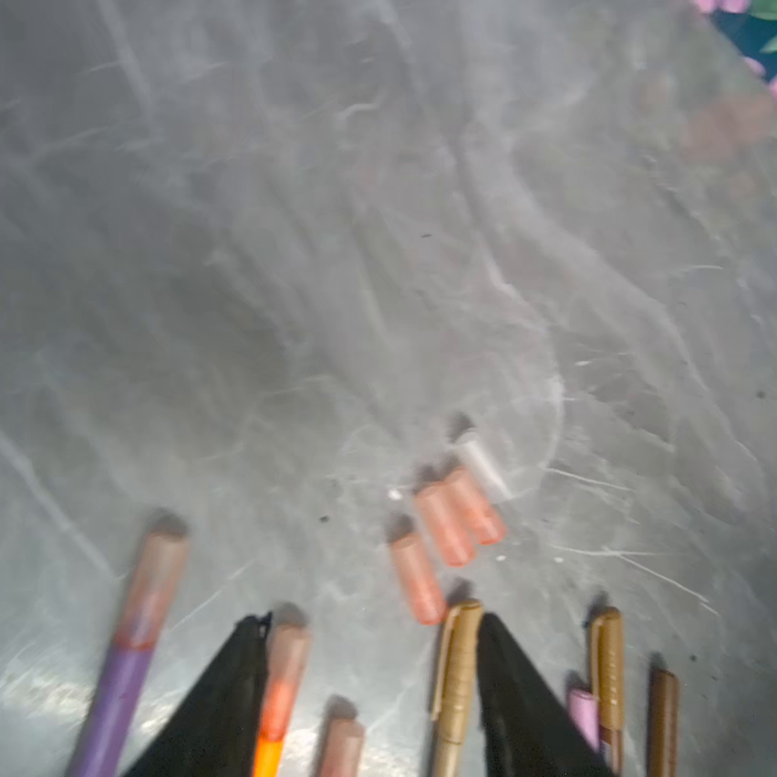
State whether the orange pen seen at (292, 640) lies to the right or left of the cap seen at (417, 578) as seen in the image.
left
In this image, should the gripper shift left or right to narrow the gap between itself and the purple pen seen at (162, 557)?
left
